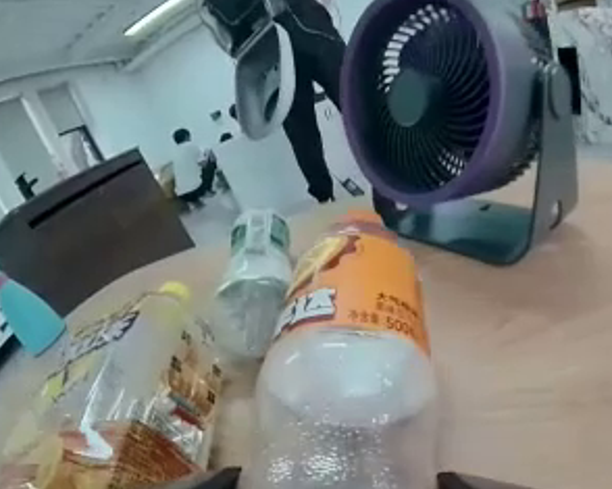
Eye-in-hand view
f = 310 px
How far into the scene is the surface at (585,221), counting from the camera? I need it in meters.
0.199

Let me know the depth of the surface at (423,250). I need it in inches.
9.6

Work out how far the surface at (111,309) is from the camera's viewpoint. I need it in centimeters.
46.0

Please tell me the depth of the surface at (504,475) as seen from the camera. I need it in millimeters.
83

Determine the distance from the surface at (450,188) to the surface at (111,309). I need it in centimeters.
50.1

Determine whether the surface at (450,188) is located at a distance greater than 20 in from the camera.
Nope.

